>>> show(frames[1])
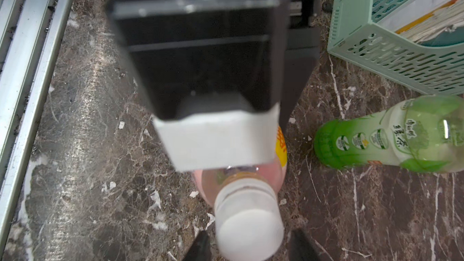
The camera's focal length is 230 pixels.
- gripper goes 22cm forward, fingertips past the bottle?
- yes
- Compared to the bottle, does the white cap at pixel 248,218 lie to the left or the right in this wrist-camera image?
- left
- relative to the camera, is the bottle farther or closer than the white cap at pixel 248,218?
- farther
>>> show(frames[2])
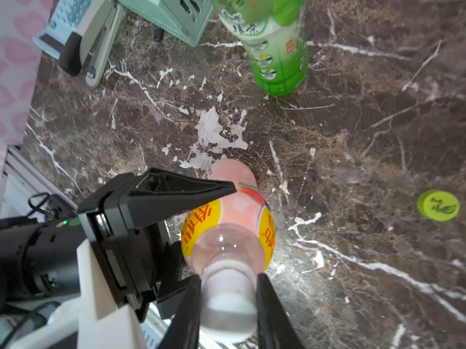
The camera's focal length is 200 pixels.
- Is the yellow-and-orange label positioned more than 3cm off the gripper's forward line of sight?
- no
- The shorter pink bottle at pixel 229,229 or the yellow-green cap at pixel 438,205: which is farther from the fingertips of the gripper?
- the yellow-green cap
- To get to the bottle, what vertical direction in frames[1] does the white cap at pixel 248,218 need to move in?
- up
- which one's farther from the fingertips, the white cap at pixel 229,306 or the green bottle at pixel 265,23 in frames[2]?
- the green bottle
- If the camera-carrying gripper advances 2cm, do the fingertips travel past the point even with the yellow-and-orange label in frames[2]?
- no
